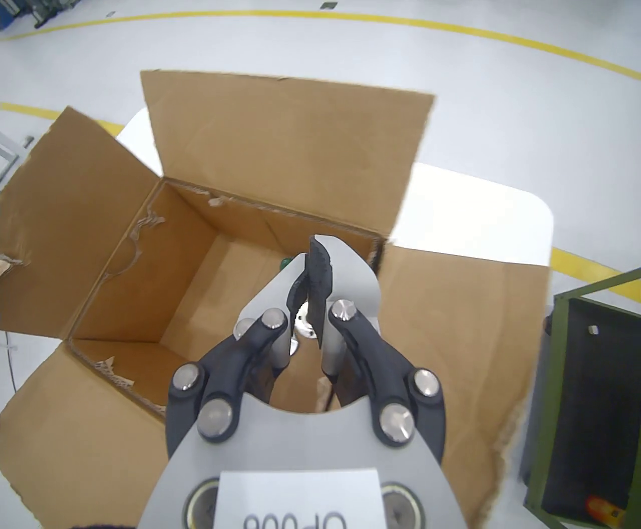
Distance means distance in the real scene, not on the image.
How distant is point x=60, y=224 from point x=142, y=33? A rough figure will do.
10 ft.

How distant is point x=189, y=113 from point x=343, y=17? A rough figure will do.
7 ft.

How distant is point x=351, y=142 from point x=473, y=18? A rough figure will do.
7 ft.

Is point x=473, y=18 in front of point x=142, y=33, as seen from the camera? Return a boolean.
True

What's the range from the camera to point x=120, y=55? A rough figure will do.
7 ft.

Along the viewing direction, how far away is point x=343, y=17? A rough figure will do.
5 ft.

Depth-wise, which is further back, point x=351, y=142 or point x=189, y=113?
Point x=189, y=113.

